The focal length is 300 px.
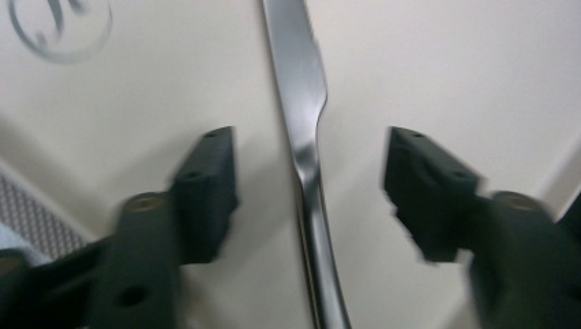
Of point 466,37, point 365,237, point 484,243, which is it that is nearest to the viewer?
point 484,243

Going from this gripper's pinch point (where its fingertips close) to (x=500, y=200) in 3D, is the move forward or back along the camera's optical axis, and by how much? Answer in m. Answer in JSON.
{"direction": "back", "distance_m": 0.036}

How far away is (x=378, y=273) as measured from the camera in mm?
136

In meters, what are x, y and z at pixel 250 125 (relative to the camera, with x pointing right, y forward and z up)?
(-0.016, 0.121, 0.016)

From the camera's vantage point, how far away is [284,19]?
0.414ft

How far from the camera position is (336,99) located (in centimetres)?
13.2

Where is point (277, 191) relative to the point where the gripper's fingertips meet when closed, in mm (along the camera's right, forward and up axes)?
(-10, 16, -16)

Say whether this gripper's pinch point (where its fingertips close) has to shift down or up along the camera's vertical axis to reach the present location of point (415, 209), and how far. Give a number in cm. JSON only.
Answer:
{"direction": "down", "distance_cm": 1.7}

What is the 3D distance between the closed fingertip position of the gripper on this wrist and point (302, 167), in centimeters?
2.0

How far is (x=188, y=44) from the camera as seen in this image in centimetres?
11.5

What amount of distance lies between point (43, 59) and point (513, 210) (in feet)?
0.482

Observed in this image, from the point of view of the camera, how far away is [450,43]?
153 millimetres

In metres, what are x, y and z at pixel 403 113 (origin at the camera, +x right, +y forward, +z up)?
(0.054, 0.143, 0.025)

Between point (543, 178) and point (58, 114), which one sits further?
point (543, 178)

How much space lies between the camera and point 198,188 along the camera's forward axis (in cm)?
7.2

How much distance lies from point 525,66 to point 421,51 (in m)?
0.073

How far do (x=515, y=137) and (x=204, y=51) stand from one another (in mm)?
169

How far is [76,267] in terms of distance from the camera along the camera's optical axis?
0.062 m

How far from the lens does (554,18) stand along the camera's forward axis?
0.176 m

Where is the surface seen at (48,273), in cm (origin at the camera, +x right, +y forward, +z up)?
(-4.9, 6.0, -2.2)

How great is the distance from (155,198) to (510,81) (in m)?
0.189

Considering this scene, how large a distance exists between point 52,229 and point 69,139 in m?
0.032

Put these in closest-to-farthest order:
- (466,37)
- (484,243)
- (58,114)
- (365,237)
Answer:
(484,243)
(58,114)
(365,237)
(466,37)

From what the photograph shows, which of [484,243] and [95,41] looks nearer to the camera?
[484,243]

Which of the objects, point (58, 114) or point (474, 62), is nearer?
point (58, 114)

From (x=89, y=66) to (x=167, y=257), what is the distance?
0.086 metres

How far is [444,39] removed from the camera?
0.497 ft
